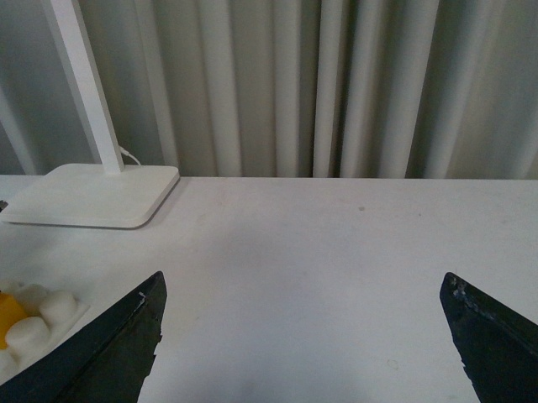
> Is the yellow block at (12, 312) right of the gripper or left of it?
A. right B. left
B. left
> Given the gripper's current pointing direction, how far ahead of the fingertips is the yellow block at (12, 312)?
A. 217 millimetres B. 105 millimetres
B. 105 millimetres
